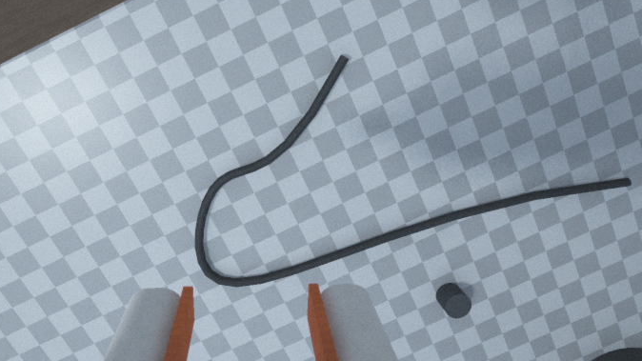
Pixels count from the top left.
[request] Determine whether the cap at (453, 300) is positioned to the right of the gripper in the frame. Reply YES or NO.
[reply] YES
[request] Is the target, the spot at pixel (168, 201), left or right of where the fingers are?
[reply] left
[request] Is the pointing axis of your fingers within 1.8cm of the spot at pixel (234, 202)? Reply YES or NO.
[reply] NO
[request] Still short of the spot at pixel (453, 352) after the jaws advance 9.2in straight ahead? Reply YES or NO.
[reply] NO
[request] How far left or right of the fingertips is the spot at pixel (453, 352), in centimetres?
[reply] 14.0cm to the right
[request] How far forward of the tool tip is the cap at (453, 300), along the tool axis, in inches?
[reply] 4.7in
